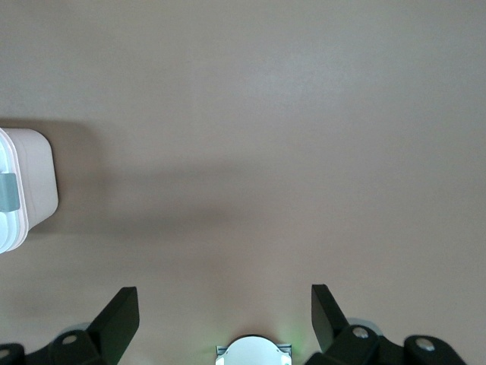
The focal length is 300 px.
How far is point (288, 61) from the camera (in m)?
0.57
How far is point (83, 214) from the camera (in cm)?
66.2
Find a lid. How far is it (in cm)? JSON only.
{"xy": [14, 227], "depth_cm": 50.6}
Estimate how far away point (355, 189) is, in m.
0.63
